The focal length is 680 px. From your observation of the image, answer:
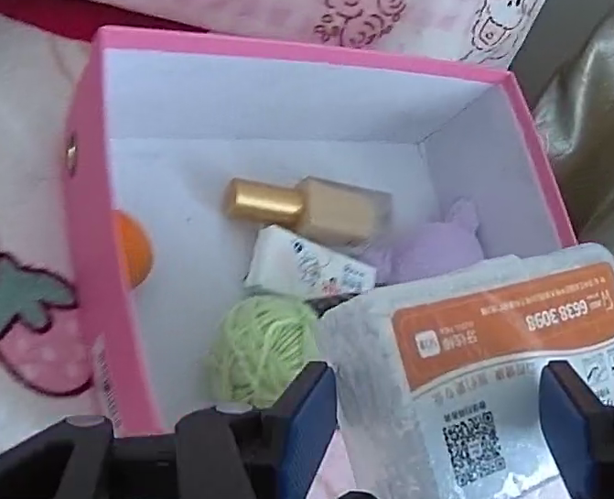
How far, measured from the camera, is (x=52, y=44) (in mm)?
401

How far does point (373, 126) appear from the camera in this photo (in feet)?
1.595

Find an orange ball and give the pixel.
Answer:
(132, 249)

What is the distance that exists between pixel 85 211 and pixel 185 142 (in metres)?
0.122

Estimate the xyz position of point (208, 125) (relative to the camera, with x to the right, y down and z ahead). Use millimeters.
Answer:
(-64, -77, 426)

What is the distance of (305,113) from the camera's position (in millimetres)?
442

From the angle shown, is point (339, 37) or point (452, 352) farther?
point (339, 37)

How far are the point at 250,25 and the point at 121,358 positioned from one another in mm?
274

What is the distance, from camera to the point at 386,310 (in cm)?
14.5

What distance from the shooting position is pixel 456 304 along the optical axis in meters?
0.149

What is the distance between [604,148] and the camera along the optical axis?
0.820 meters

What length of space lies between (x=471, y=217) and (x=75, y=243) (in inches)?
10.90

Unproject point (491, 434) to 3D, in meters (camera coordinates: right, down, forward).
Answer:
(0.040, 0.041, 0.144)

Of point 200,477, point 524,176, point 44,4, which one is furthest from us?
point 524,176

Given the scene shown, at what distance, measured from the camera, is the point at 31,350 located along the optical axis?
0.346 meters

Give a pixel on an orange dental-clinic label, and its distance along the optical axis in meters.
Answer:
(503, 325), 0.152 meters

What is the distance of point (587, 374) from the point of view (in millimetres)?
159

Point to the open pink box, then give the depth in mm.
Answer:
[327,70], 395 mm

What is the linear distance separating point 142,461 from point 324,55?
314 mm

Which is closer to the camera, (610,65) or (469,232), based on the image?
(469,232)

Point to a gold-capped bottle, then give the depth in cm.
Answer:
[308, 203], 42.4 cm
